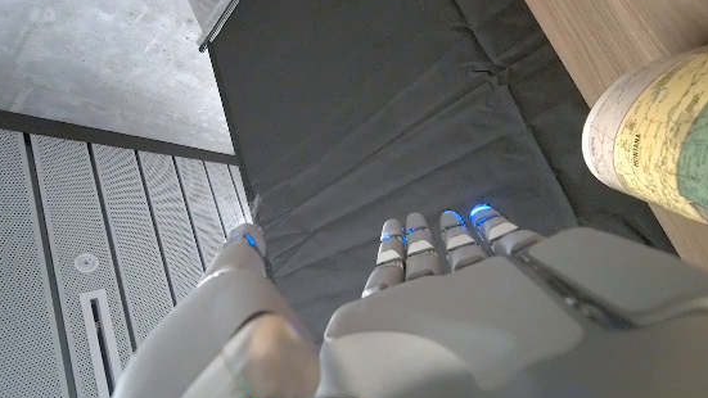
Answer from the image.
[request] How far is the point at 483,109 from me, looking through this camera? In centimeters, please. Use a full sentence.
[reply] The camera sees the point at 483,109 at a depth of 60.7cm.
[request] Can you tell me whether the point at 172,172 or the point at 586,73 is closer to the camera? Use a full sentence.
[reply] Of the two, the point at 172,172 and the point at 586,73, the one nearest the camera is the point at 586,73.
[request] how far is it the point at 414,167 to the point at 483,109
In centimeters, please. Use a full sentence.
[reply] The actual distance between the point at 414,167 and the point at 483,109 is close to 18.1cm.
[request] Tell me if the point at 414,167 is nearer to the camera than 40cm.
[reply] no
